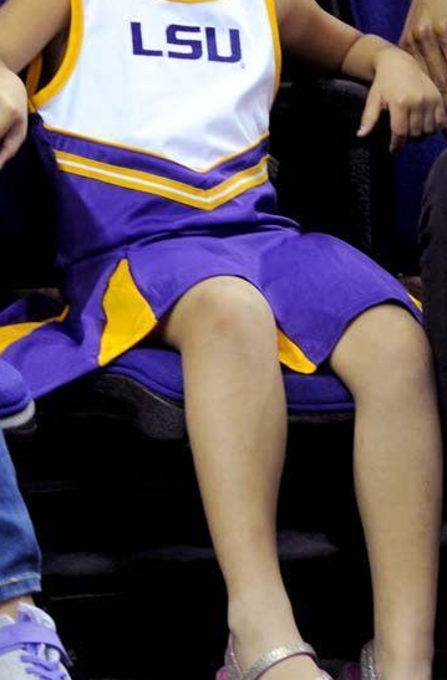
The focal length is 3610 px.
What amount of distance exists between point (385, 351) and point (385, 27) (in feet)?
3.68

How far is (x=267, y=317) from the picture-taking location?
3586 mm

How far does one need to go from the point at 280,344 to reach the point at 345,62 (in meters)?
0.73

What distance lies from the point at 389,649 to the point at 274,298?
0.51m

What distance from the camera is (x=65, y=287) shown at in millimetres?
4033

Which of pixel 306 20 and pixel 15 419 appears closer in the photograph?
pixel 15 419

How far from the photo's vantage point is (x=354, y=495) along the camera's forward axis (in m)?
3.99

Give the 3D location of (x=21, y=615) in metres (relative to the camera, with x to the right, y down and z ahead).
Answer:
(-0.18, 0.25, 3.31)

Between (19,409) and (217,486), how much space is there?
21 centimetres

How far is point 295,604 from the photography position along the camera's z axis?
14.0 feet

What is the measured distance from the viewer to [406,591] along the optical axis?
3.39 m

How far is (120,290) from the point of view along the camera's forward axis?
379cm

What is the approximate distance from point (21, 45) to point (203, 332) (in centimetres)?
60

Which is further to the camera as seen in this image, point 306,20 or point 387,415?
point 306,20

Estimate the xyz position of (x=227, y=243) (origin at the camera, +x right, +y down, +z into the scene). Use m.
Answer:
(0.00, -0.10, 3.88)

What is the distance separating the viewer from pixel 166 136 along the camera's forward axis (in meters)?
3.97

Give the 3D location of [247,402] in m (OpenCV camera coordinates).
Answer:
(0.02, 0.06, 3.43)

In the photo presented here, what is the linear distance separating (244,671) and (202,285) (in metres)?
0.47

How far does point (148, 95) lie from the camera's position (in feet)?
13.1

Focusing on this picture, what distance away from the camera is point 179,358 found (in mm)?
3589
